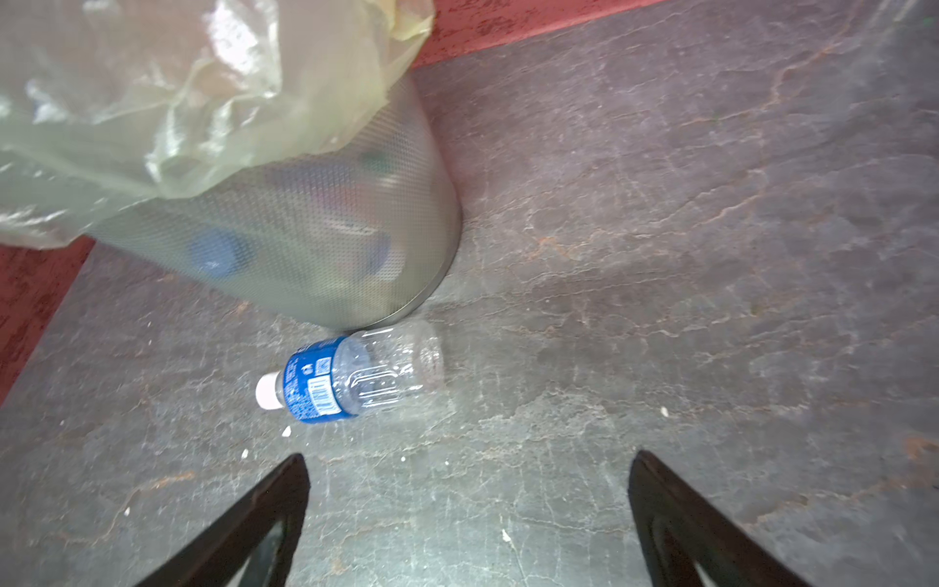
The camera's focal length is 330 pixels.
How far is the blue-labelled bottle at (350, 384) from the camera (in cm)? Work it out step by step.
Actual span ~ 5.9 cm
Edge pixels: (339, 337), (358, 414)
Span in the image = sqrt((358 - 339)**2 + (414 - 337)**2) = 79 px
Distance from the camera = focal length * actual span / span in the image = 330 * 5.9 / 79 = 24.6 cm
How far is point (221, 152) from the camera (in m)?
0.11
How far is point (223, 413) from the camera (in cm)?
34.7
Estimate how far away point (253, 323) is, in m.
0.38
